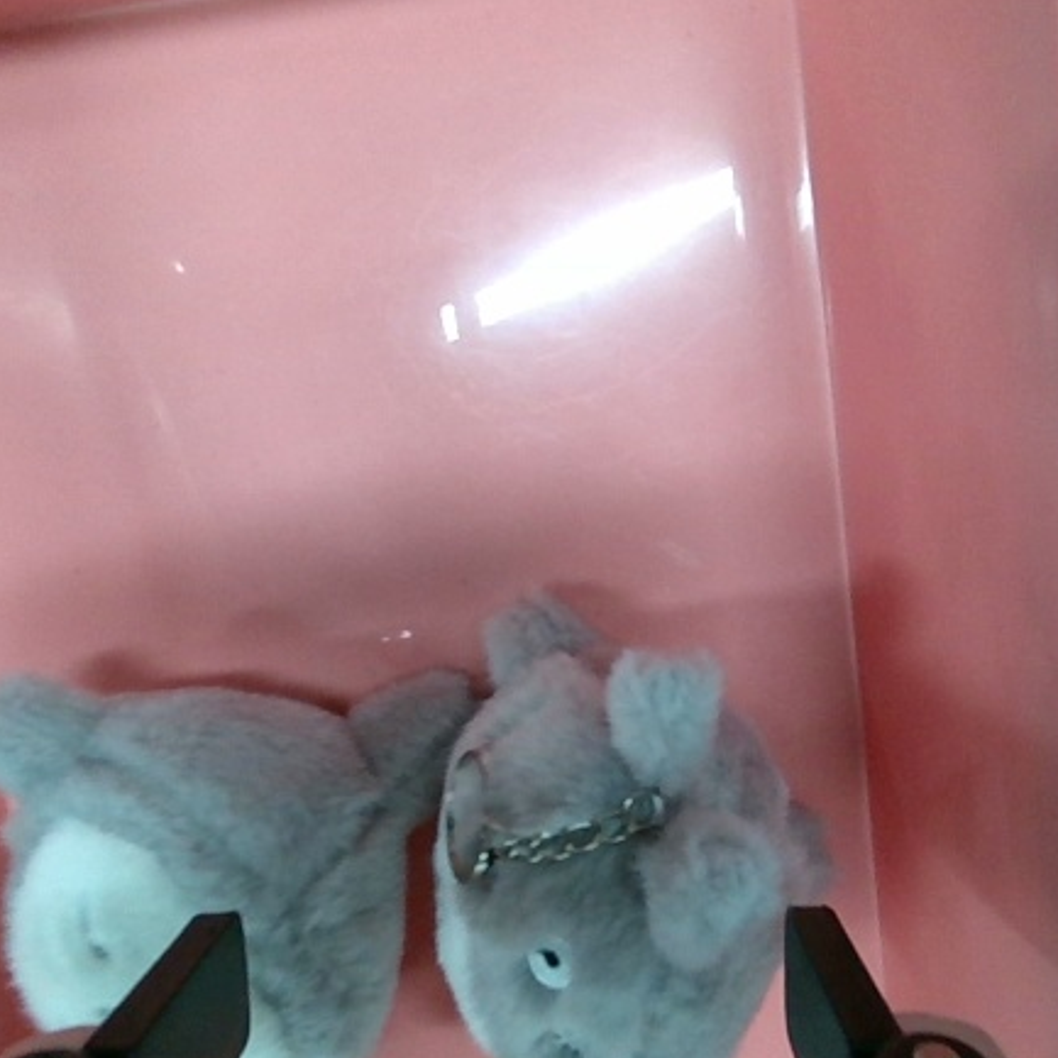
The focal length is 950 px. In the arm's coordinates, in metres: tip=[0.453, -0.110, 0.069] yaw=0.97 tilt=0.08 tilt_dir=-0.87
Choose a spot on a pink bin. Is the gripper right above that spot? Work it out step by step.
Pink bin: at (255, 335)
Where the gripper would land: (516, 921)
Error right in the picture ≈ -0.062 m
Error up in the picture ≈ 0.105 m
Picture right, in the arm's axes = (cos(yaw), sin(yaw)) = (cos(0.97), sin(0.97)) = (0.565, 0.825)
Picture up, in the arm's axes = (-sin(yaw), cos(yaw)) = (-0.825, 0.565)
Move = error right × picture right + error up × picture up = -0.062 × (0.565, 0.825) + 0.105 × (-0.825, 0.565) = (-0.122, 0.008) m
Goal = tip + move = (0.453, -0.110) + (-0.122, 0.008) = (0.331, -0.102) m
Distance to move = √((-0.122)² + 0.008²) = 0.122 m
Lined up (within 0.02 m)? 0.122 ≥ 0.02, so no
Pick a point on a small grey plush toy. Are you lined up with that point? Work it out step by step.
Small grey plush toy: at (629, 849)
Where the gripper would land: (516, 921)
Error right in the picture ≈ 0.020 m
Error up in the picture ≈ 0.011 m
Picture right, in the arm's axes = (cos(yaw), sin(yaw)) = (cos(0.97), sin(0.97)) = (0.565, 0.825)
Picture up, in the arm's axes = (-sin(yaw), cos(yaw)) = (-0.825, 0.565)
Move = error right × picture right + error up × picture up = 0.020 × (0.565, 0.825) + 0.011 × (-0.825, 0.565) = (0.002, 0.023) m
Goal = tip + move = (0.453, -0.110) + (0.002, 0.023) = (0.455, -0.087) m
Distance to move = √(0.002² + 0.023²) = 0.023 m
Lined up (within 0.02 m)? 0.023 ≥ 0.02, so no
